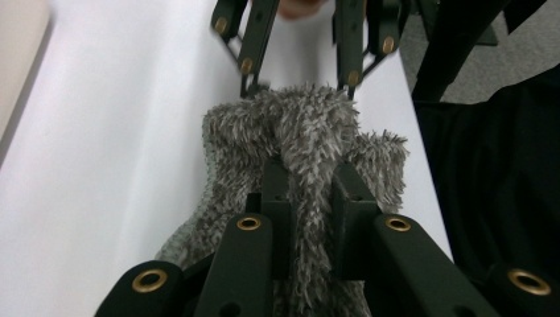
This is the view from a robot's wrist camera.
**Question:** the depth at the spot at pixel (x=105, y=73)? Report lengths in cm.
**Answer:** 22.4

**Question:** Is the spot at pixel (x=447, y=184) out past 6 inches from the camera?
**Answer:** yes

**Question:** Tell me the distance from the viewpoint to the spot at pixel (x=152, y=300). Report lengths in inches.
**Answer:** 2.0

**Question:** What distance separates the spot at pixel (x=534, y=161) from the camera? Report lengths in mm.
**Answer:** 241

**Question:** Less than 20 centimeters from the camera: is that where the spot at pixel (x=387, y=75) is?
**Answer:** no

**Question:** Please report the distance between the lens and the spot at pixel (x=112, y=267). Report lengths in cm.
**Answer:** 16.8

